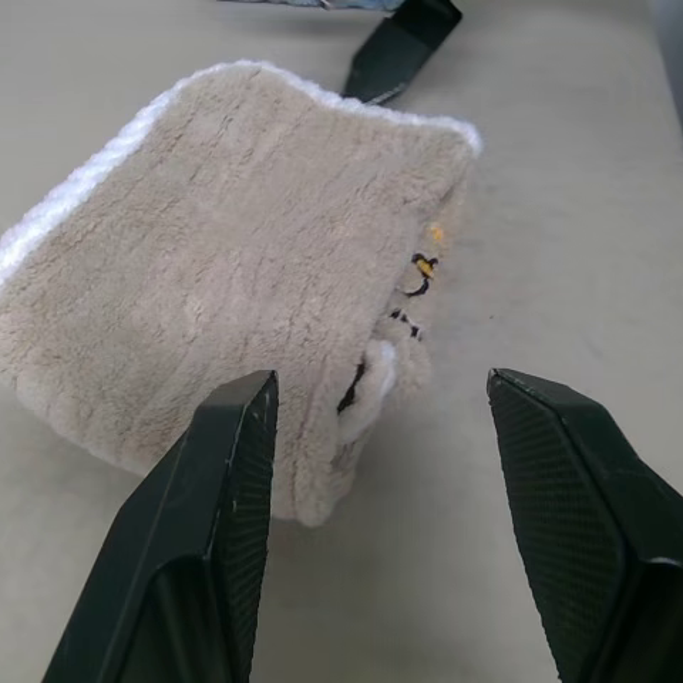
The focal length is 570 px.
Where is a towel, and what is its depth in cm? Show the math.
Pixel: (232, 269)
Opposite edges: (28, 211), (423, 337)
Size in pixels = √((423 - 28)² + (337 - 211)²) = 415 px
Physical size ≈ 11.2 cm
Depth = focal length × physical size / size in pixels = 570 × 11.2 / 415 = 15.4 cm
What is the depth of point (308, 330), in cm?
13.9
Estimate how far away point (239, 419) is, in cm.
7.7
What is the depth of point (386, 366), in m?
0.13
